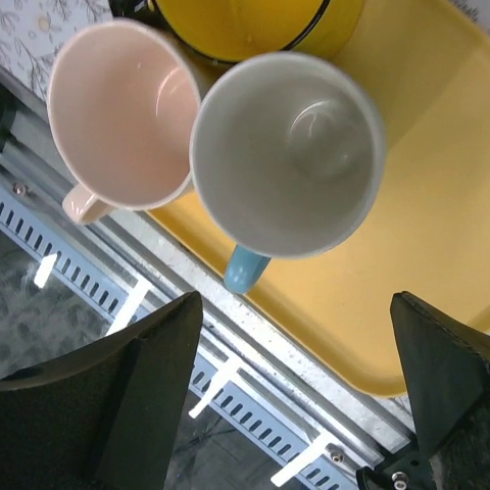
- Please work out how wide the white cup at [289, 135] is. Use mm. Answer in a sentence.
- Width-wise, the white cup at [289, 135] comes in at 83 millimetres.
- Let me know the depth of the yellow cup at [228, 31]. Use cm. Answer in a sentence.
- The yellow cup at [228, 31] appears at a camera distance of 23.3 centimetres.
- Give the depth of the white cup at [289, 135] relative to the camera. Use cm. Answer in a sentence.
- The camera sees the white cup at [289, 135] at a depth of 24.5 centimetres.
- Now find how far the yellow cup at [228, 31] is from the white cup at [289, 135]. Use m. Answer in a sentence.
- The estimated distance from the yellow cup at [228, 31] to the white cup at [289, 135] is 0.069 metres.
